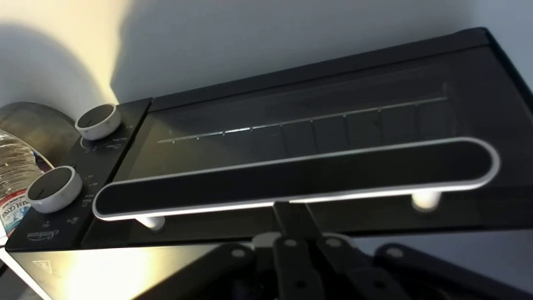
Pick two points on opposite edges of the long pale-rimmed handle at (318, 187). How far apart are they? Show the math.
Physical span ≈ 20.3 cm
Endpoints: (94, 214), (499, 167)
Span in the image = √((499 - 94)² + (214 - 167)²) = 408 px
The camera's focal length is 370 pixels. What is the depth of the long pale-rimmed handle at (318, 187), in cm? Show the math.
Distance from the camera = focal length × physical span / span in the image = 370 × 20.3 / 408 = 18.4 cm
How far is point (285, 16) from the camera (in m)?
0.324
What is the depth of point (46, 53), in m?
0.410
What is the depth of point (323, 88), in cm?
30.7
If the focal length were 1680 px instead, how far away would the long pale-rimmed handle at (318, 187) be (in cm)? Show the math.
Distance from the camera = focal length × physical span / span in the image = 1680 × 20.3 / 408 = 83.6 cm
